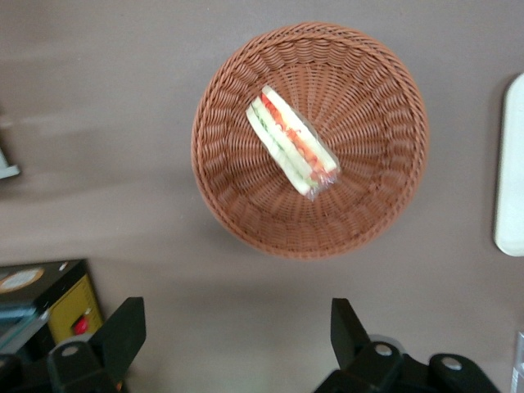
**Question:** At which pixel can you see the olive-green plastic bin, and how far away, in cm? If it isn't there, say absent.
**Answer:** absent

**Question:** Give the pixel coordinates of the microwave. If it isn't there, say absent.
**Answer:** absent

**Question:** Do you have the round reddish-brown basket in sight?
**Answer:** Yes

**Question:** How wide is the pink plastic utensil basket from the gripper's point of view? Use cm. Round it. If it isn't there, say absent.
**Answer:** absent

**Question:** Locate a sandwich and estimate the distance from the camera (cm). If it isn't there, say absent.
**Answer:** (x=291, y=141), 35cm

